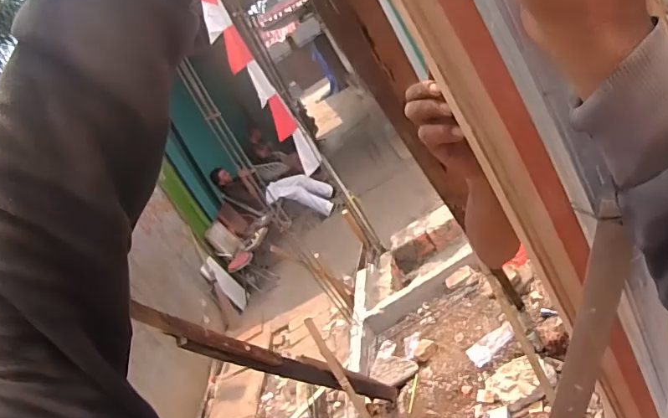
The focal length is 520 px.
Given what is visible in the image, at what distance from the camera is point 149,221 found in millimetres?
4744

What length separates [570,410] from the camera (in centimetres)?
35.2

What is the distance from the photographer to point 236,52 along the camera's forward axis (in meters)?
4.01

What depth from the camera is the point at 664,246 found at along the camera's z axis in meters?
0.21

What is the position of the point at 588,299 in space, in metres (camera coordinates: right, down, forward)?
(0.172, 0.065, 0.320)

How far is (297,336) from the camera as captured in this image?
4335 millimetres

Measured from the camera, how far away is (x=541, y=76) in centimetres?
27.0

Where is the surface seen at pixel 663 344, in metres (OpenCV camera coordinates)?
(0.253, 0.113, 0.337)

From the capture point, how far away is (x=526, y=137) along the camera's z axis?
387mm

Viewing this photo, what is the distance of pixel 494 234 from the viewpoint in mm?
653

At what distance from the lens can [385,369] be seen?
8.694ft
